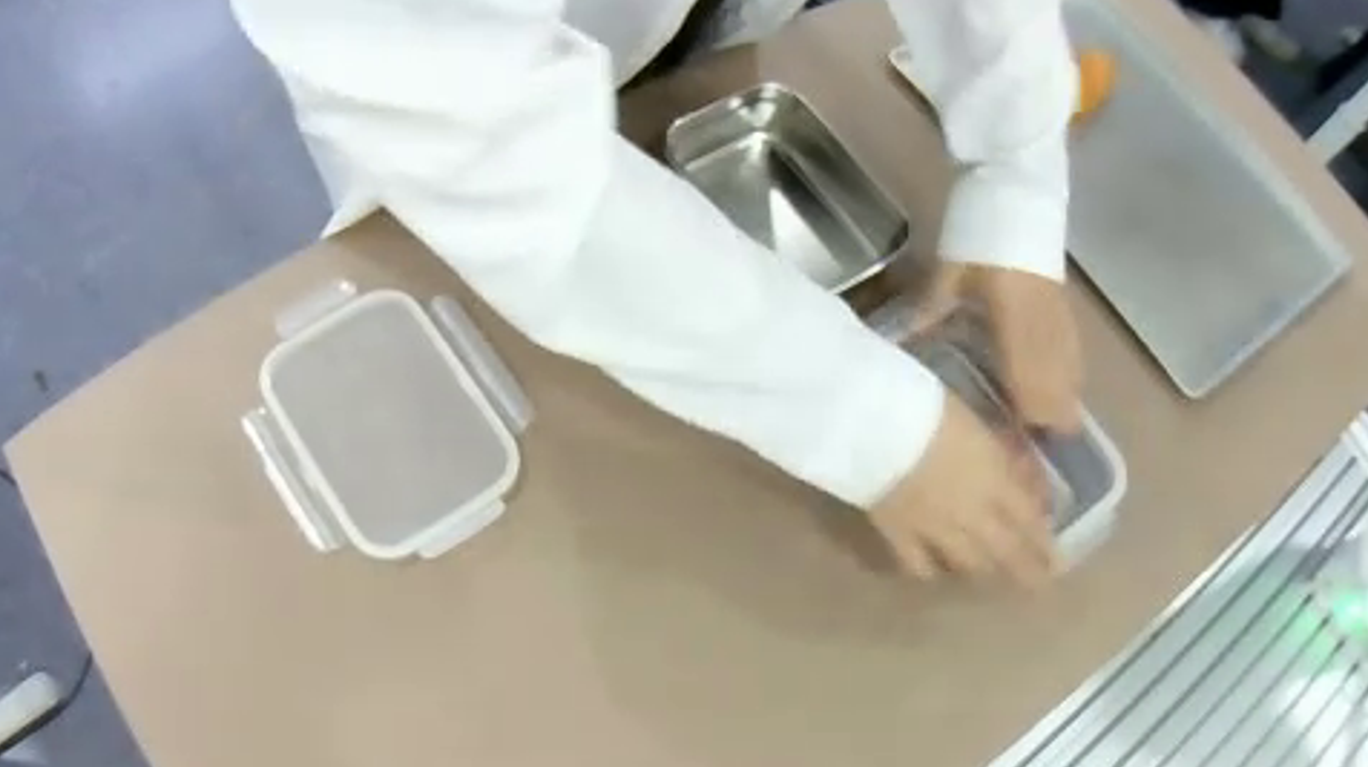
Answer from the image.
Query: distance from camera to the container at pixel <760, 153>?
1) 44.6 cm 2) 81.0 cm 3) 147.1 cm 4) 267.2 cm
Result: 2
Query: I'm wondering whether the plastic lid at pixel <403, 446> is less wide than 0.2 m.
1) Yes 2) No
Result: 1
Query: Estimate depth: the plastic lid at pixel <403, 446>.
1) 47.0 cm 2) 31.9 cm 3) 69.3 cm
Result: 3
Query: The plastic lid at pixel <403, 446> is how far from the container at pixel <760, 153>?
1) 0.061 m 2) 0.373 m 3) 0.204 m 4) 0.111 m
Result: 2
